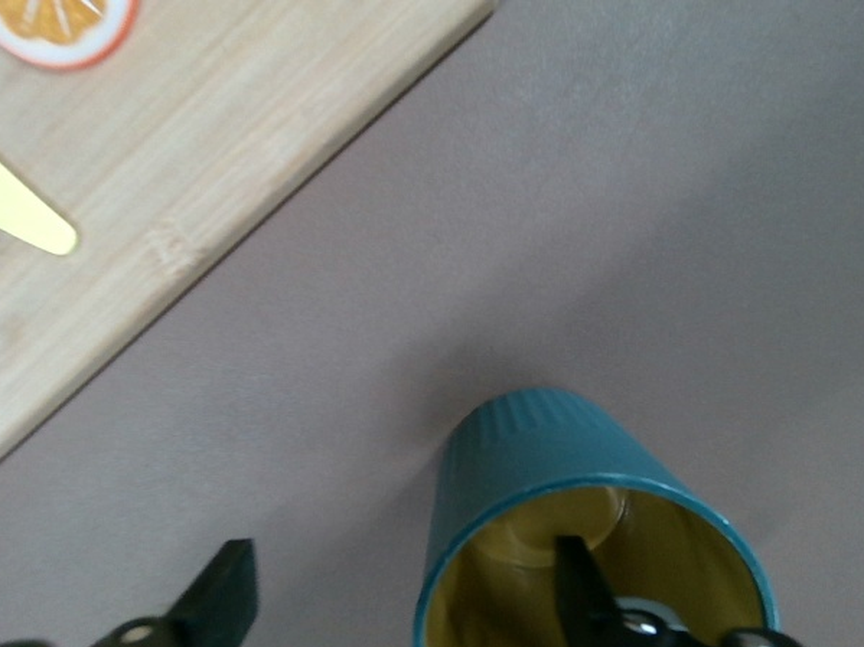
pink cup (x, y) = can't see any pink cup
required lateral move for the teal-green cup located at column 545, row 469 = right
